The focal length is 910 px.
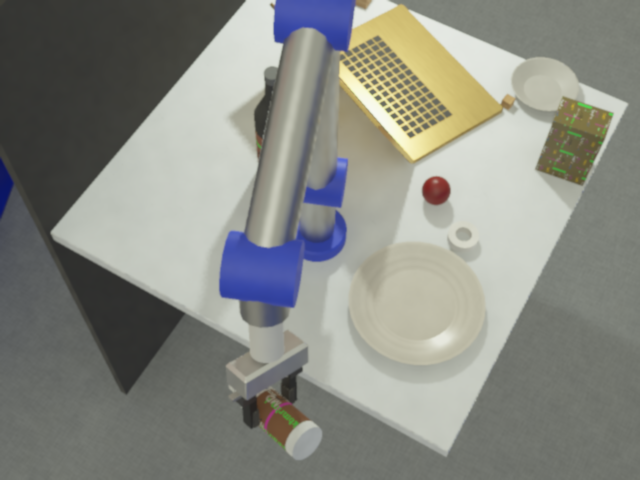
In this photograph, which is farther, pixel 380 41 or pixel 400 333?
pixel 380 41

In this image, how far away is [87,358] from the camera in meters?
2.554

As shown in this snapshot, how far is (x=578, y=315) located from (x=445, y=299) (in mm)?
1097

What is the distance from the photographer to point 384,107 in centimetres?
188.9

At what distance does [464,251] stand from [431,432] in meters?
0.364

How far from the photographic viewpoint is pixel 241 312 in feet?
3.857

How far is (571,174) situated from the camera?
1795 mm

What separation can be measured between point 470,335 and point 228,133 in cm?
64.8

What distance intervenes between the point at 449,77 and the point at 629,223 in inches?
44.82

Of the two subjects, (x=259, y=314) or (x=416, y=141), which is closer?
(x=259, y=314)

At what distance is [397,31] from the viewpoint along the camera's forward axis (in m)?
1.994

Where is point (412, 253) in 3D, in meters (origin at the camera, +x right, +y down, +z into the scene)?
(0.175, 0.026, 1.716)

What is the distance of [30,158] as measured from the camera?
5.155ft

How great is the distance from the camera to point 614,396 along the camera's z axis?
2516 millimetres

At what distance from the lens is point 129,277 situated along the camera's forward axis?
5.597 feet

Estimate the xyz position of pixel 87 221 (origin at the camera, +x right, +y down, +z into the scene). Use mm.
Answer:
(-451, -36, 1758)

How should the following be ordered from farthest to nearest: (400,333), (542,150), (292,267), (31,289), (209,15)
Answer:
(31,289), (209,15), (542,150), (400,333), (292,267)

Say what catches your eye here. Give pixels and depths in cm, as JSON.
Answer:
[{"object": "plate", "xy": [417, 303], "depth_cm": 167.4}]
